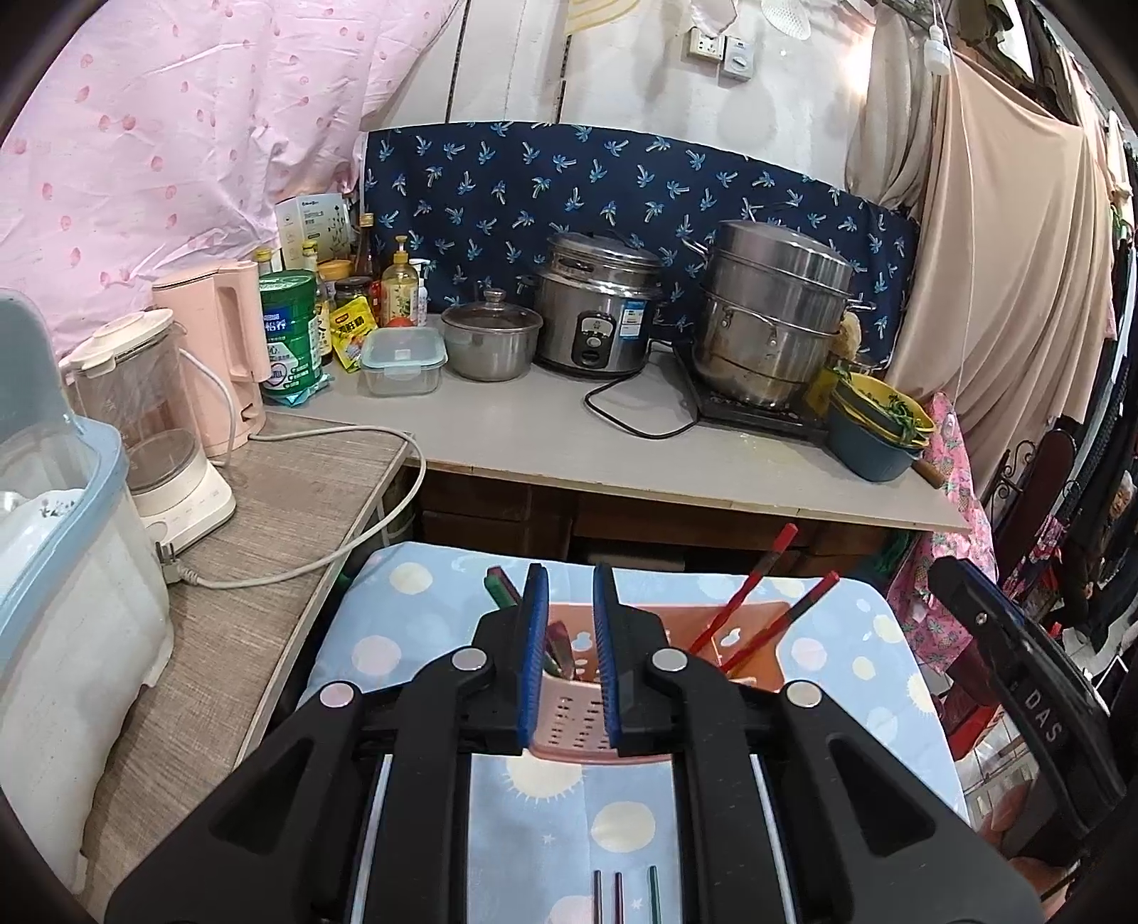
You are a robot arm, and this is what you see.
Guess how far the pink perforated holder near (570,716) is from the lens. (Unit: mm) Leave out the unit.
253

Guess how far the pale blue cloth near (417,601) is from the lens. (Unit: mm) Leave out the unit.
417

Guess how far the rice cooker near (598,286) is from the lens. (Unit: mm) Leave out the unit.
732

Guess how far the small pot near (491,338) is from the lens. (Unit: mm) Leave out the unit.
727

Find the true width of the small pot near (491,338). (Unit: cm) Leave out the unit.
17.1

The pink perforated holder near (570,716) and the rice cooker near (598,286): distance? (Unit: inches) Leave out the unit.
26.7

